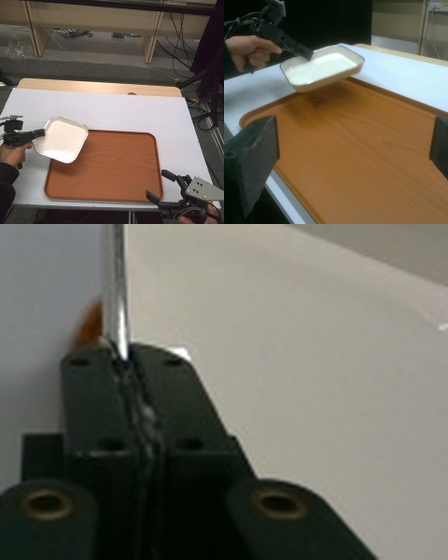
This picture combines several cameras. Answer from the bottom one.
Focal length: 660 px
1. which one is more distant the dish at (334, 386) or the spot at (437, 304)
the spot at (437, 304)
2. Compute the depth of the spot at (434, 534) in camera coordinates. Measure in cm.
18.1 centimeters
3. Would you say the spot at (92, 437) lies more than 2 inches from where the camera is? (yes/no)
yes
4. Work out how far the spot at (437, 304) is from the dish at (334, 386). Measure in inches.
2.2 inches
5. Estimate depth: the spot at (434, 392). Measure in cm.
20.3 centimeters
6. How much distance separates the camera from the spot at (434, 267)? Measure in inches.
8.4 inches
